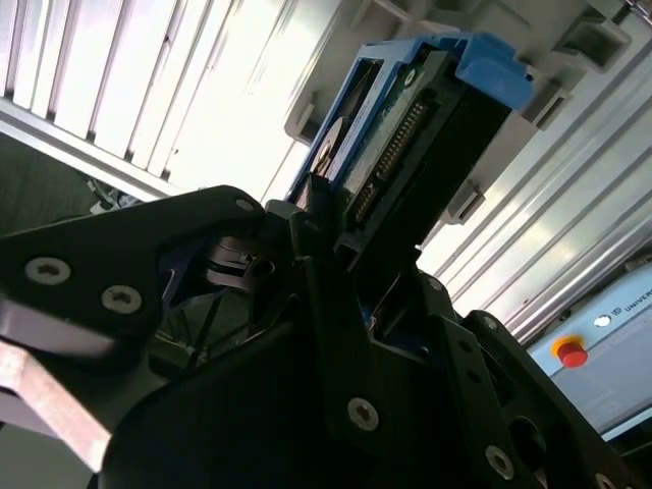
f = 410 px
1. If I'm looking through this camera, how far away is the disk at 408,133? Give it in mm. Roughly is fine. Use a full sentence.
Along the camera's viewing axis, the disk at 408,133 is 111 mm out.
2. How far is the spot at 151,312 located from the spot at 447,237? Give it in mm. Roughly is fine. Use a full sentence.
In the real scene, the spot at 151,312 and the spot at 447,237 are separated by 418 mm, point to point.
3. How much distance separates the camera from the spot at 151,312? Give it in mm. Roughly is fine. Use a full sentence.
From the lens, the spot at 151,312 is about 69 mm away.
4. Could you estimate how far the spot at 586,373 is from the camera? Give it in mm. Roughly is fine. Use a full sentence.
In camera coordinates, the spot at 586,373 has a depth of 501 mm.
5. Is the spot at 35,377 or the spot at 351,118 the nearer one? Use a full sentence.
Comparing how far the spot at 35,377 and the spot at 351,118 are from the camera, the nearer is the spot at 35,377.
